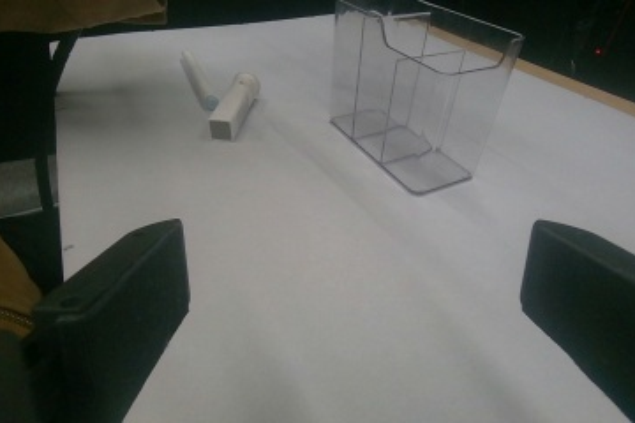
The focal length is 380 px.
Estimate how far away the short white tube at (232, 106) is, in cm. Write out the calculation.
True size ≈ 2.3 cm
Edges: (221, 100), (246, 114)
Apparent size = √((246 − 221)² + (114 − 100)²) = 29 px
Distance = focal length × true size ÷ apparent size = 380 × 2.3 ÷ 29 = 30.1 cm
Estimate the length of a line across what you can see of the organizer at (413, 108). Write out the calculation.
True size ≈ 12.8 cm
Edges: (335, 67), (493, 123)
Apparent size = √((493 − 335)² + (123 − 67)²) = 168 px
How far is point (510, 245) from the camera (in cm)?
23.5
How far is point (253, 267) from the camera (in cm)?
21.4
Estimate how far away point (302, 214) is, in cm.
25.0
